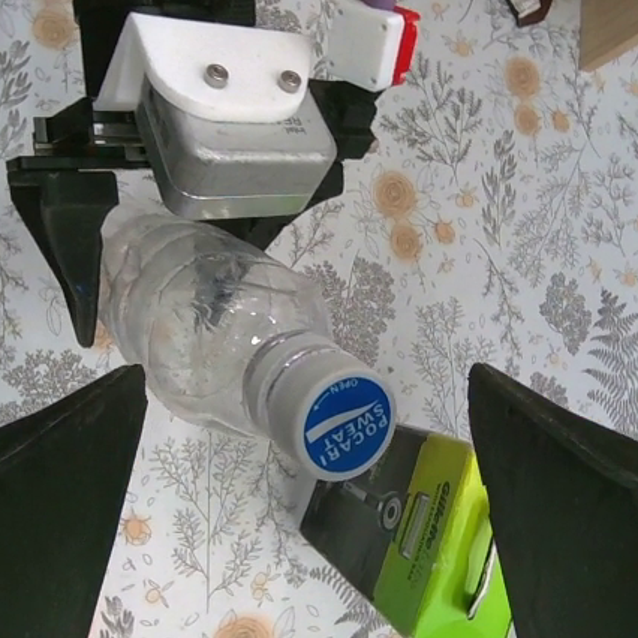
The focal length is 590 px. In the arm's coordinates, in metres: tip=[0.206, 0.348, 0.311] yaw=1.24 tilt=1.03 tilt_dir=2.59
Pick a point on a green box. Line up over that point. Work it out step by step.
Green box: pixel (430, 544)
Going straight down, the gripper lands at: (305, 378)
Offset right in the picture ≈ 0.108 m
Offset up in the picture ≈ -0.083 m
Picture right, in the arm's axes = (cos(yaw), sin(yaw)) = (cos(1.24), sin(1.24)) = (0.325, 0.946)
Picture up, in the arm's axes = (-sin(yaw), cos(yaw)) = (-0.946, 0.325)
Move = offset right × picture right + offset up × picture up = 0.108 × (0.325, 0.946) + (-0.083) × (-0.946, 0.325) = (0.114, 0.075) m
Goal = tip + move = (0.206, 0.348) + (0.114, 0.075) = (0.320, 0.423) m
Distance to move = √(0.114² + 0.075²) = 0.136 m
Lined up to begin with (within 0.02 m)? 0.136 ≥ 0.02, so no
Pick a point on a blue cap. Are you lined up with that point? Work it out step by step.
Blue cap: pixel (343, 420)
Going straight down, the gripper lands at: (305, 378)
Offset right in the picture ≈ 0.007 m
Offset up in the picture ≈ -0.010 m
Picture right, in the arm's axes = (cos(yaw), sin(yaw)) = (cos(1.24), sin(1.24)) = (0.325, 0.946)
Picture up, in the arm's axes = (-sin(yaw), cos(yaw)) = (-0.946, 0.325)
Move = offset right × picture right + offset up × picture up = 0.007 × (0.325, 0.946) + (-0.010) × (-0.946, 0.325) = (0.012, 0.003) m
Goal = tip + move = (0.206, 0.348) + (0.012, 0.003) = (0.218, 0.351) m
Distance to move = √(0.012² + 0.003²) = 0.012 m
Lined up (within 0.02 m)? 0.012 < 0.02, so yes
